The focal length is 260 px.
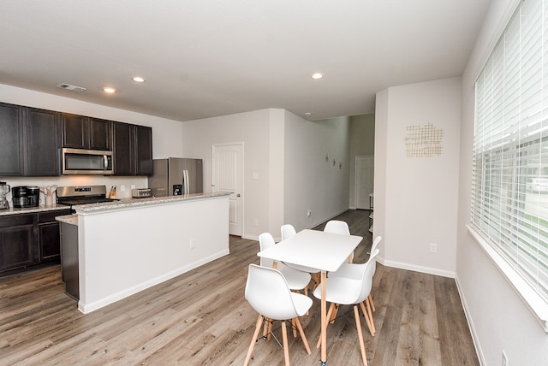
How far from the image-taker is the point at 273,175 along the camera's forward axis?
16.7 ft

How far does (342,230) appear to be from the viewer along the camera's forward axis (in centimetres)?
321

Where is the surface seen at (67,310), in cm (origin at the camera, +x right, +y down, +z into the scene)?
(-209, 129, 260)

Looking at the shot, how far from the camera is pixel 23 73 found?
3.23m

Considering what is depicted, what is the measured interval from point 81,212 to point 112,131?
2586mm

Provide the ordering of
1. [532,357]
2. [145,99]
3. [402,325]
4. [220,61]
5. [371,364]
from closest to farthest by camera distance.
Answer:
[532,357], [371,364], [402,325], [220,61], [145,99]

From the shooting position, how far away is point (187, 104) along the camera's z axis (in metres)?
4.72

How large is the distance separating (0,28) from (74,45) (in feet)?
1.66

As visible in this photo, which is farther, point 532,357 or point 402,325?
point 402,325

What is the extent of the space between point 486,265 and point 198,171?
5.13 meters

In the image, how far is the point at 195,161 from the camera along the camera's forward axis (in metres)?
5.68

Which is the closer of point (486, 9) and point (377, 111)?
point (486, 9)

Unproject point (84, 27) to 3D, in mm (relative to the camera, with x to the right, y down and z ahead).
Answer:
(-1645, -1348, 2236)

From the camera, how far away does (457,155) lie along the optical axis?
3.39 m

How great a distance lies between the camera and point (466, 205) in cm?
284

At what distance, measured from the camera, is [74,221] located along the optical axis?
2676 millimetres

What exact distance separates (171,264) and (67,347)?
141 centimetres

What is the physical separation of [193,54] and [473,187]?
316 centimetres

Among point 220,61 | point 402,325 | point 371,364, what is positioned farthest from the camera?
point 220,61

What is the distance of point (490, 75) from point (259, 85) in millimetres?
2590

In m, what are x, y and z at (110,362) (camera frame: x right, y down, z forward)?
(-1.22, 1.33, 1.92)

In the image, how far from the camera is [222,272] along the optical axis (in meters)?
3.61
